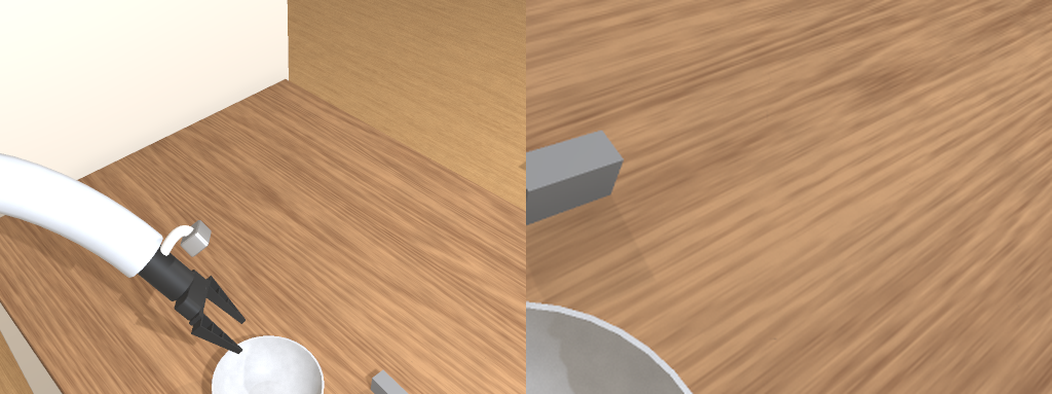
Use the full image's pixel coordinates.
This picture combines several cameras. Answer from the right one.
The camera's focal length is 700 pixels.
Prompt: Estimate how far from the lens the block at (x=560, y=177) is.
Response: 36.8cm

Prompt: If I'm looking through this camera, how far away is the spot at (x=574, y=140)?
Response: 38.7cm

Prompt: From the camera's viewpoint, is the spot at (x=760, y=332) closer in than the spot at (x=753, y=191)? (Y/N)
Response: Y

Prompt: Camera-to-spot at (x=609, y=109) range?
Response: 46.0cm

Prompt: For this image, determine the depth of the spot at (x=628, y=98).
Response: 47.4cm

